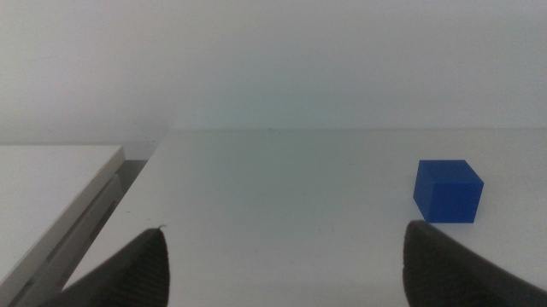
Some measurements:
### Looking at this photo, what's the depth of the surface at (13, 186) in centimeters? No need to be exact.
roughly 50 centimeters

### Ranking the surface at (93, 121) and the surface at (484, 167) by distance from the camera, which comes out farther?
the surface at (93, 121)

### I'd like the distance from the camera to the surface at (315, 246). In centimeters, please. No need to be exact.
roughly 39 centimeters

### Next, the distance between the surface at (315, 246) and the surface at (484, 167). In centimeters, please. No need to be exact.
roughly 28 centimeters

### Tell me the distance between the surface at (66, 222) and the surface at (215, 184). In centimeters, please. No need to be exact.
roughly 18 centimeters

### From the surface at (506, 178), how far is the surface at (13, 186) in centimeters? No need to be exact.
roughly 63 centimeters

